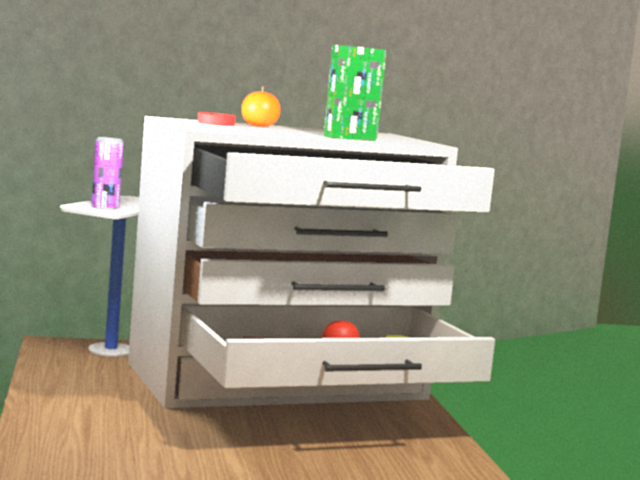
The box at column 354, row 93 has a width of 0.10 m.
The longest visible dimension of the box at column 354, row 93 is 0.16 m.
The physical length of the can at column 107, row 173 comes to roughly 0.13 m.
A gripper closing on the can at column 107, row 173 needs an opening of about 0.05 m.
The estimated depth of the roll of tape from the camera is 2.09 m.
